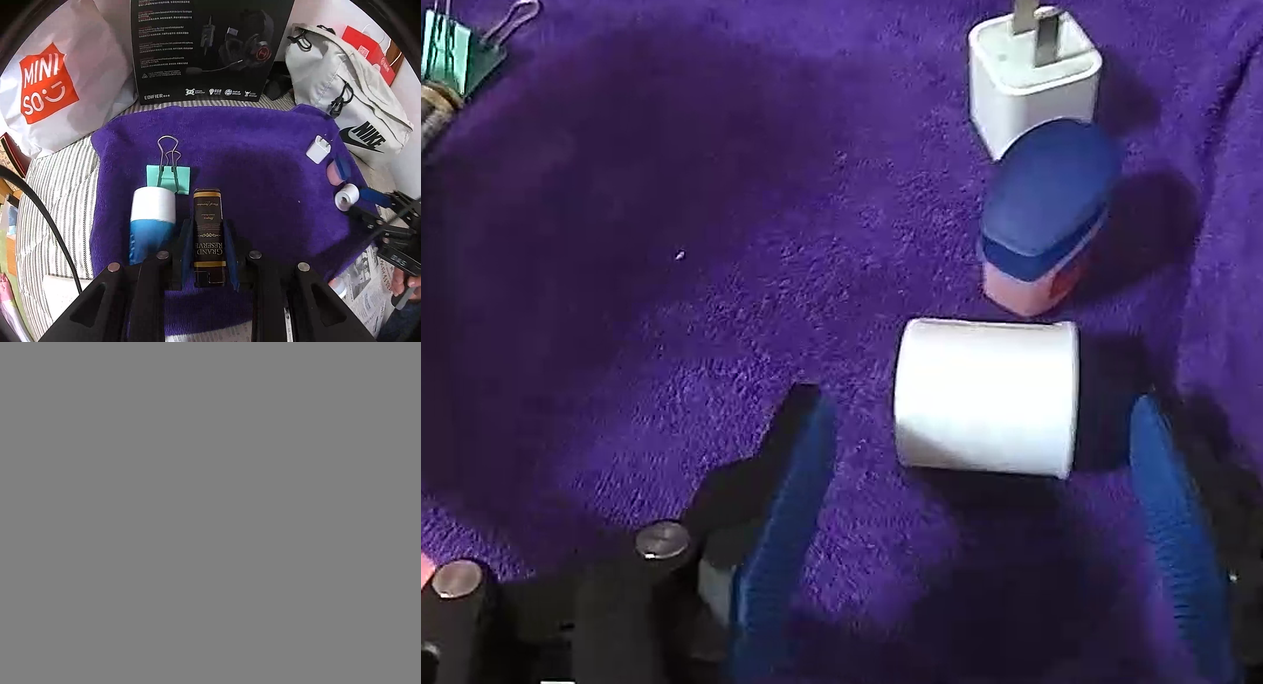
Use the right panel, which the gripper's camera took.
[request] Guess how far the white roll seen at 986,396 is from the lens. No need to be exact.
[reply] The camera is separated from the white roll seen at 986,396 by 12 centimeters.
[request] Looking at this photo, is the white charger plug seen at 1033,77 farther from the camera than the blue-and-pink container seen at 1045,205? (Y/N)
[reply] Y
[request] Which is more close to camera, the surface at 1188,338 or the surface at 905,98?
[reply] Between the surface at 1188,338 and the surface at 905,98, the one closer to the camera is the surface at 1188,338.
